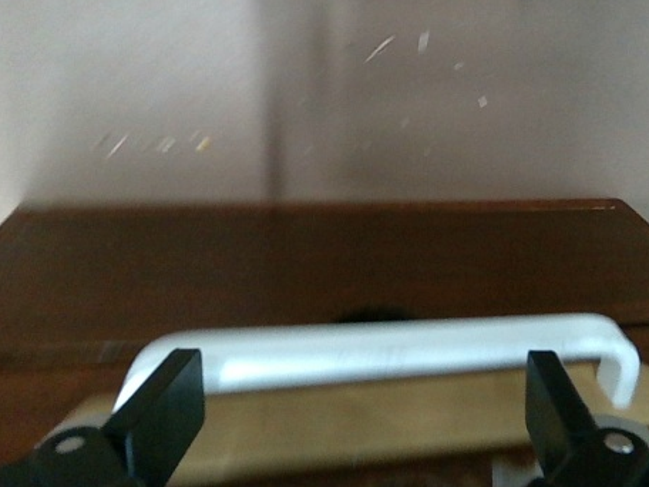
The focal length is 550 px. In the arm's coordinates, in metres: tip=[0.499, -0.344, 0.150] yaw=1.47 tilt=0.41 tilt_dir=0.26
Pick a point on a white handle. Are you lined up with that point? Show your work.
White handle: pixel (382, 351)
Going straight down, the gripper lands at: (364, 365)
Error right in the picture ≈ 0.006 m
Error up in the picture ≈ 0.004 m
Picture right, in the arm's axes = (cos(yaw), sin(yaw)) = (cos(1.47), sin(1.47)) = (0.101, 0.995)
Picture up, in the arm's axes = (-sin(yaw), cos(yaw)) = (-0.995, 0.101)
Move = error right × picture right + error up × picture up = 0.006 × (0.101, 0.995) + 0.004 × (-0.995, 0.101) = (-0.003, 0.006) m
Target = tip + move = (0.499, -0.344) + (-0.003, 0.006) = (0.496, -0.338) m
Distance to move = √((-0.003)² + 0.006²) = 0.007 m
Lined up (within 0.02 m)? 0.007 < 0.02, so yes
